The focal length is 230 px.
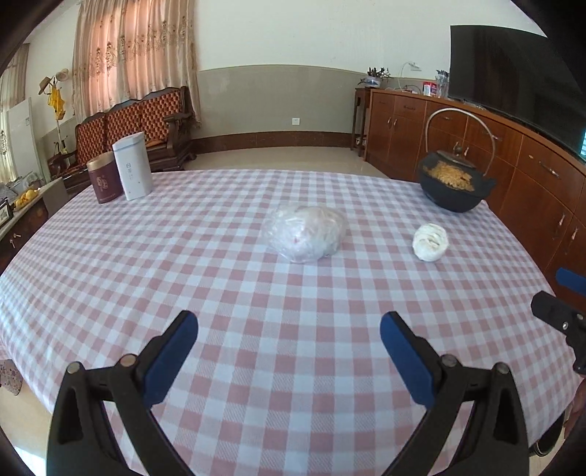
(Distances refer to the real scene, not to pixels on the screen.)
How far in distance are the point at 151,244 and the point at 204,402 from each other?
0.214 m

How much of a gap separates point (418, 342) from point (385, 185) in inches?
15.56

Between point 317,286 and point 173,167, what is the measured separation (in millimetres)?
1870

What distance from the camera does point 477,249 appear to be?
0.244 metres

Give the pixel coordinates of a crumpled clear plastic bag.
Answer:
[306, 238]

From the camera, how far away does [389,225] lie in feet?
0.949

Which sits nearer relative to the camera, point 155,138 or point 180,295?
point 180,295

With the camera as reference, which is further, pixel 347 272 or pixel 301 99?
pixel 301 99

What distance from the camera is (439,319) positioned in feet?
0.547

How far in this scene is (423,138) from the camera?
45.48 inches

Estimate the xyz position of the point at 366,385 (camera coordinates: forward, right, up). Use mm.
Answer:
(130, 56, -96)

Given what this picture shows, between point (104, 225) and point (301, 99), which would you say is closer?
point (104, 225)

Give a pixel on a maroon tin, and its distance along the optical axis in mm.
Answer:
[104, 183], 340 mm

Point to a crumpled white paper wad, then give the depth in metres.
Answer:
[430,242], 0.217 metres

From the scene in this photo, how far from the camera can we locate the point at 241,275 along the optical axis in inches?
8.57

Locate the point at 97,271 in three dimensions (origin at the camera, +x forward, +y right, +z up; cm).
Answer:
(21.1, -24.3, -2.9)

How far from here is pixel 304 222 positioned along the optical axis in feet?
0.681

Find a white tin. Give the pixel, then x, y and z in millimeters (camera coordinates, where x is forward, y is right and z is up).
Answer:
(133,171), at (337, -294, 150)

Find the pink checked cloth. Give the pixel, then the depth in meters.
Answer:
(183,278), 0.211 meters

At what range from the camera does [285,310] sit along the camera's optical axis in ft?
0.608

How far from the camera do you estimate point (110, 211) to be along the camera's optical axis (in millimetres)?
333

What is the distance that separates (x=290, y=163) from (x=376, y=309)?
6.171 ft
